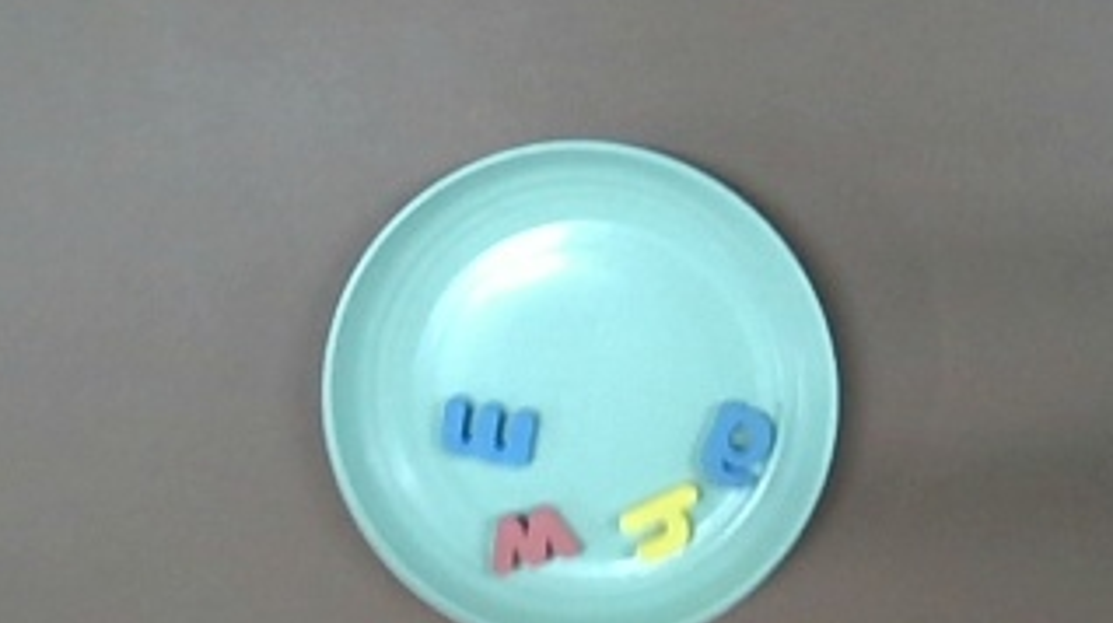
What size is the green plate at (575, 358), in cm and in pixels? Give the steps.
True span: about 19.9 cm
Edge pixels: (399, 216), (763, 579)
Apparent span = sqrt((763 - 399)^2 + (579 - 216)^2) = 514 px
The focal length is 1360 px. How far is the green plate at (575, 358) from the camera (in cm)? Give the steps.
Distance = focal length * true span / apparent span = 1360 * 19.9 / 514 = 52.7 cm
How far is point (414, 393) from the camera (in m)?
0.546
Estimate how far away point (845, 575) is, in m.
0.554
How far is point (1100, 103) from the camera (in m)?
0.516
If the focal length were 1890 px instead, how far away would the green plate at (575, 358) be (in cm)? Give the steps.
Distance = focal length * true span / apparent span = 1890 * 19.9 / 514 = 73.2 cm
